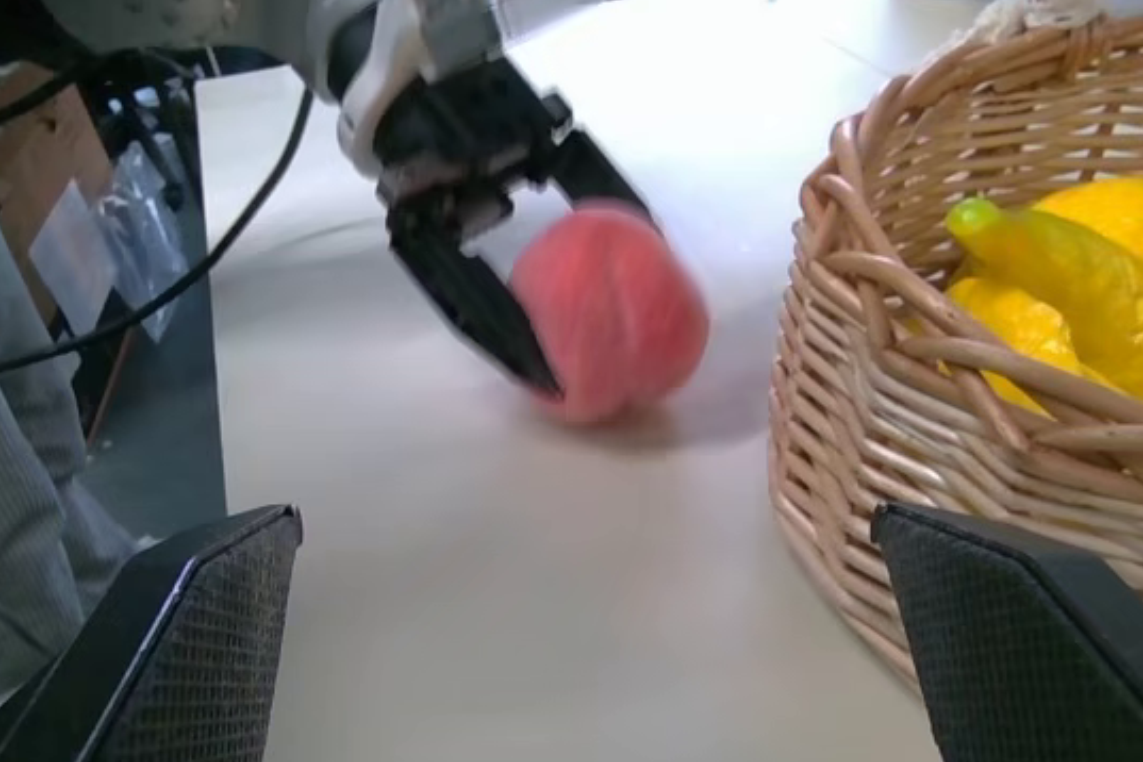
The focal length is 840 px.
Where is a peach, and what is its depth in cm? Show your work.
Location: (611, 311)
Edge pixels: (576, 210), (651, 402)
Size in pixels = √((651 − 576)² + (402 − 210)²) = 206 px
Actual size ≈ 6.3 cm
Distance from the camera = focal length × actual size / size in pixels = 840 × 6.3 / 206 = 25.7 cm
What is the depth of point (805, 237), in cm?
19.9
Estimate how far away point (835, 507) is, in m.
0.205
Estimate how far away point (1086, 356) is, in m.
0.218
